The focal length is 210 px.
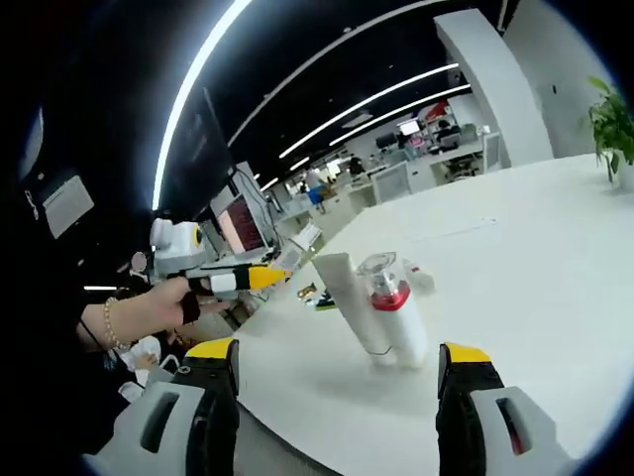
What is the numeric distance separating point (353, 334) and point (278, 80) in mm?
3455

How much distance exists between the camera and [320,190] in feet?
10.48

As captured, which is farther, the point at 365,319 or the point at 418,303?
the point at 418,303

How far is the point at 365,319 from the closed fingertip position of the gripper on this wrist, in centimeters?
11.9

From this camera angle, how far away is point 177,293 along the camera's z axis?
0.21 meters

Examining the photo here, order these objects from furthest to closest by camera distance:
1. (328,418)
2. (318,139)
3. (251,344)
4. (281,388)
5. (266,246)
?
(318,139) > (266,246) > (251,344) > (281,388) > (328,418)

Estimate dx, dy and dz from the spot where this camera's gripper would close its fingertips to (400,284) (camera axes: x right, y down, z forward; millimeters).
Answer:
(64, -18, 83)

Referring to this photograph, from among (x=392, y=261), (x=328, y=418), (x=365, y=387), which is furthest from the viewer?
(x=365, y=387)

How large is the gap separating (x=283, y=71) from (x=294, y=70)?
0.16 metres

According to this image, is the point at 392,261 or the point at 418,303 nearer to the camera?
the point at 392,261

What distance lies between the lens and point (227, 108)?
2429mm

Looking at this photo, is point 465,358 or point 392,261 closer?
point 465,358

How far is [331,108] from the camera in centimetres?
401.8

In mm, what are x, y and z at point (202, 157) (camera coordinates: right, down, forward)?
(-479, -344, 630)

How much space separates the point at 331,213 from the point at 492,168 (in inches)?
88.18

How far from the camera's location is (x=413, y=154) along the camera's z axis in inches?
125.72

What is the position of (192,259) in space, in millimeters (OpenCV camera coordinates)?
(-176, 14, 229)

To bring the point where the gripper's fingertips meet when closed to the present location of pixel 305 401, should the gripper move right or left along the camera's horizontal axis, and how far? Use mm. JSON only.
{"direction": "left", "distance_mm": 49}

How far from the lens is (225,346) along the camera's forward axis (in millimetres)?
94

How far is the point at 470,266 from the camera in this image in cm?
36.0

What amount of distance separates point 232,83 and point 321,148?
3776 millimetres

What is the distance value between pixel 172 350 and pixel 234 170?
149.4 cm

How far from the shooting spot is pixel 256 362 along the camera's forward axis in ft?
1.34

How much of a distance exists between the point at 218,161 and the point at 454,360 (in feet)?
2.46

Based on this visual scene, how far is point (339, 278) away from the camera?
0.23m

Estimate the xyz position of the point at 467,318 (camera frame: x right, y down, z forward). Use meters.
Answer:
(0.212, 0.108, 0.260)

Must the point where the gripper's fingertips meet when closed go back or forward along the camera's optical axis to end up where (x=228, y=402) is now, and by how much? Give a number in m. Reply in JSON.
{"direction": "back", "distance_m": 0.068}
